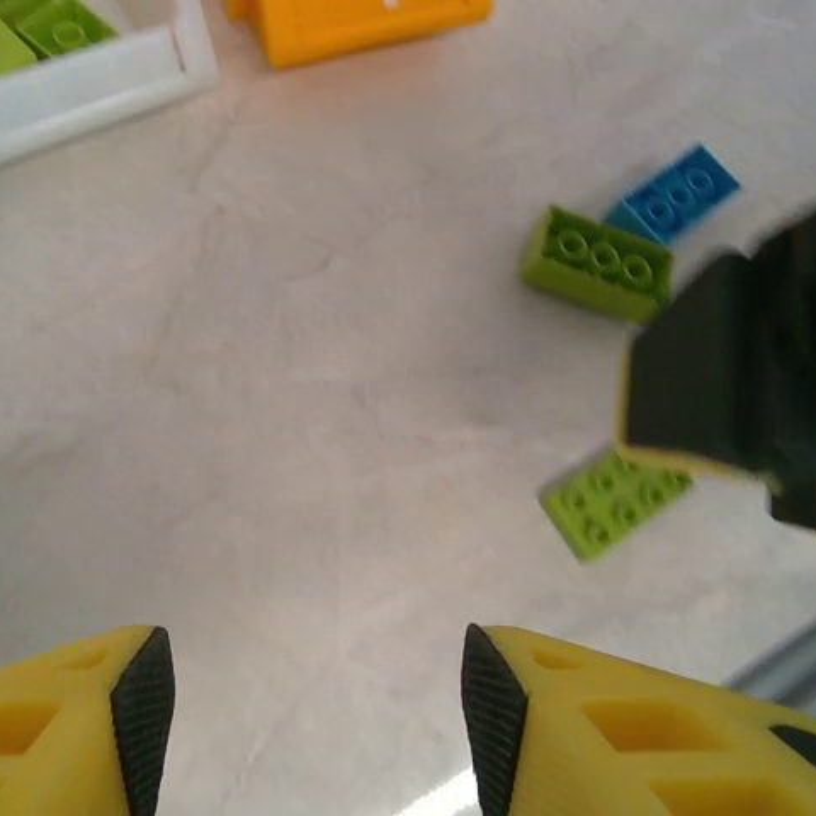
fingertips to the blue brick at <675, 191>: 32.2 centimetres
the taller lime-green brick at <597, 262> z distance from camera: 31.1 centimetres
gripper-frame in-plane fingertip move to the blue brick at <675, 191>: 17.7 centimetres to the right, 2.7 centimetres up
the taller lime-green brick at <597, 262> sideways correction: 13.3 centimetres to the right
